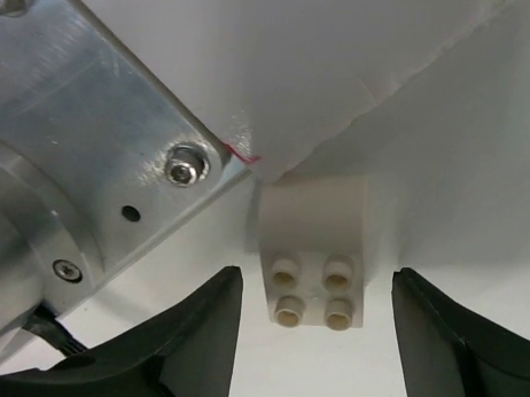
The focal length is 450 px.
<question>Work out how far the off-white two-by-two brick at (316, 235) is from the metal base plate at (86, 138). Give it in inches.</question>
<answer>2.6 inches</answer>
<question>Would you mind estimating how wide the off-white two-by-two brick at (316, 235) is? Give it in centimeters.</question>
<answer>3.1 centimeters</answer>
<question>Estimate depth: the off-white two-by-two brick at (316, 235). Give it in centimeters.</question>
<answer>13.3 centimeters</answer>
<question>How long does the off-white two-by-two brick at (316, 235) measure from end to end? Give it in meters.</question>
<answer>0.047 meters</answer>
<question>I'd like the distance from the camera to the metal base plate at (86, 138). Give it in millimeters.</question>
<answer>102 millimeters</answer>
